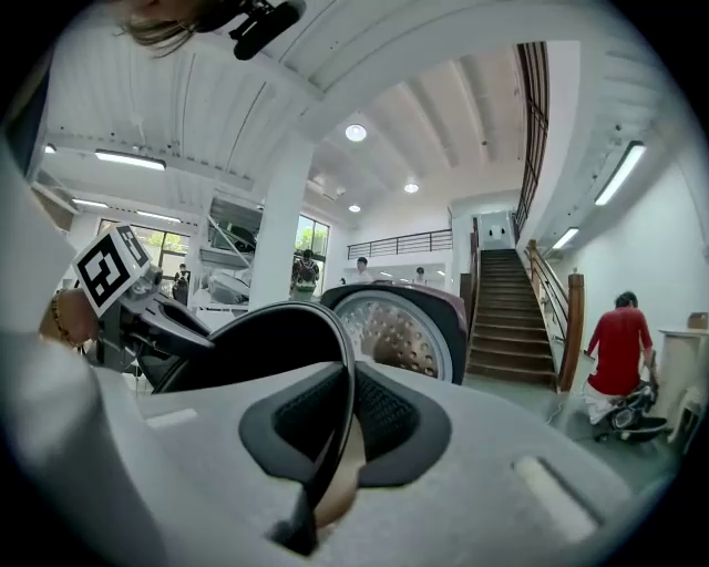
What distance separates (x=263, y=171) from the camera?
206.5cm

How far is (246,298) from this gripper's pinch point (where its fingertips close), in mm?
1467

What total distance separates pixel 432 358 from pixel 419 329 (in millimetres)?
42

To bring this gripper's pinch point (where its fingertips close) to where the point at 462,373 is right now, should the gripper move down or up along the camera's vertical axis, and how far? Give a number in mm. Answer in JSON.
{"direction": "down", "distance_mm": 62}

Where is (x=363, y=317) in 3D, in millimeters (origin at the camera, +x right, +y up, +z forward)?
(20, -63, 268)

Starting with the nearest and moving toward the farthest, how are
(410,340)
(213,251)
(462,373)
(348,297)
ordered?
(462,373) → (410,340) → (348,297) → (213,251)

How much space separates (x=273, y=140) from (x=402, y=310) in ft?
7.77

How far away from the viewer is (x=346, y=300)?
0.28m

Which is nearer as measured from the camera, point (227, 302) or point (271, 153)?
point (227, 302)

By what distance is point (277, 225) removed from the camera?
118.4 centimetres

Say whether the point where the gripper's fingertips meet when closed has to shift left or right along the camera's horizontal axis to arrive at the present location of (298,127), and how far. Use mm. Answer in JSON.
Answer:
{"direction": "left", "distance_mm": 485}

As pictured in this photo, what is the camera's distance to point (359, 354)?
0.897 ft

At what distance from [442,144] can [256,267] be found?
18.841ft

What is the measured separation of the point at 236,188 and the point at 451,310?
10.082 ft

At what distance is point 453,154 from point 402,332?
6.27 metres

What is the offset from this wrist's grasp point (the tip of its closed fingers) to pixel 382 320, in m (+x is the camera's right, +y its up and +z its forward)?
(0.054, -0.010, 0.139)

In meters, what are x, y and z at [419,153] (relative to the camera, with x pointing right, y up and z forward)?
(2.088, 3.865, 4.234)

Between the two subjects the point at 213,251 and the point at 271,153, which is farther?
the point at 271,153

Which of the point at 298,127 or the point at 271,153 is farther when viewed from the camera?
the point at 271,153

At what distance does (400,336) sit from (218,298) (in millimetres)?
1423

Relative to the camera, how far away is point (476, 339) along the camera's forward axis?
2.04 meters

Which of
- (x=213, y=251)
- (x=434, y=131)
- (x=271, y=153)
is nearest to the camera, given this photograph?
(x=213, y=251)

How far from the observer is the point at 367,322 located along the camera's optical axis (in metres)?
0.26

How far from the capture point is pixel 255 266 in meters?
1.16

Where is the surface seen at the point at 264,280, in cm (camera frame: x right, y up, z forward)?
(-63.4, -1.3, 113.8)

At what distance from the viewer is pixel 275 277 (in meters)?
1.18

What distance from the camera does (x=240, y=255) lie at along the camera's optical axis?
1.19 m
